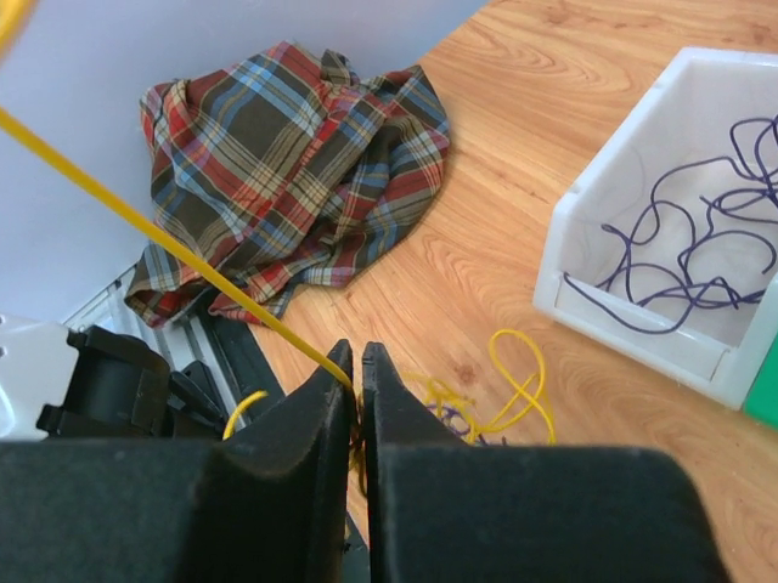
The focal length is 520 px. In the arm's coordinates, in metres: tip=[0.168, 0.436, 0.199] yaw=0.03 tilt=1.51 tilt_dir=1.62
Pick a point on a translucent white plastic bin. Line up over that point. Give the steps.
Translucent white plastic bin: pixel (719, 88)
Spot straight below the gripper: (517, 513)
Error right in the picture: about 0.167 m
Error up in the picture: about 0.205 m
Picture right, in the arm's axes = (cos(yaw), sin(yaw)) = (cos(0.03), sin(0.03)) = (1.000, 0.030)
Picture up, in the arm's axes = (-sin(yaw), cos(yaw)) = (-0.030, 1.000)
Move = error right * picture right + error up * picture up = 0.167 * (1.000, 0.030) + 0.205 * (-0.030, 1.000) = (0.161, 0.210) m
New position = tip + move = (0.168, 0.436) + (0.161, 0.210) = (0.329, 0.646) m
Distance to move = sqrt(0.161^2 + 0.210^2) = 0.265 m
Lined up to begin with (within 0.02 m)? 0.265 >= 0.02, so no
